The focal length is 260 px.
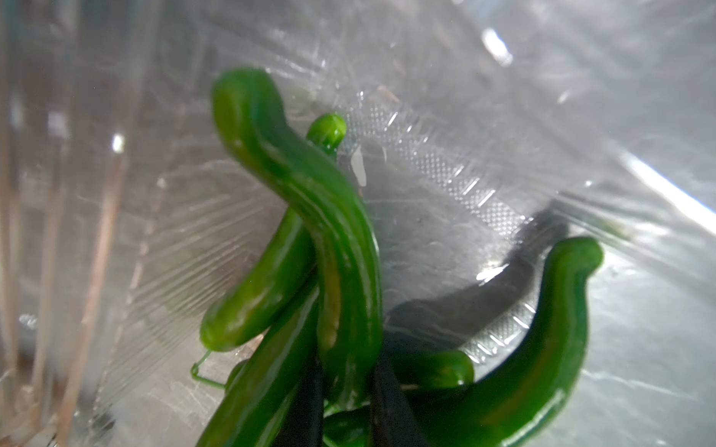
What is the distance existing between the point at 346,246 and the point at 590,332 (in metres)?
0.09

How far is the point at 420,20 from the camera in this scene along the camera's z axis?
7.3 cm

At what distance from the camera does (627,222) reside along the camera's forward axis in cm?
7.8

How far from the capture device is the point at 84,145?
4.54 inches

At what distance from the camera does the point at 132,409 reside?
18.7 centimetres

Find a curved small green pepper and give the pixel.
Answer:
(331, 231)

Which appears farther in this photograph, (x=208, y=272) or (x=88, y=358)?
(x=88, y=358)

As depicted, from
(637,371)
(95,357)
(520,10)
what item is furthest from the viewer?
(95,357)

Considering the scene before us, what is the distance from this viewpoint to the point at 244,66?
8.8 cm

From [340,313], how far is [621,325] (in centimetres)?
9.4

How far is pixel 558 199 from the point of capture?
8.0 cm

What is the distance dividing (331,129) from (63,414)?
13.39 inches

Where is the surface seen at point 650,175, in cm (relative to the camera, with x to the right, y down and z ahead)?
(8.1, -1.2, 7.4)

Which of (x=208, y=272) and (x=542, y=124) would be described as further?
(x=208, y=272)

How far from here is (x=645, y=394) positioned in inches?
3.72

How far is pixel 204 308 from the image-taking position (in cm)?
13.2

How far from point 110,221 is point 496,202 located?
0.583ft

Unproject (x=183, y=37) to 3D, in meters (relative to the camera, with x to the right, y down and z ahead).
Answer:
(-0.063, -0.063, 0.089)
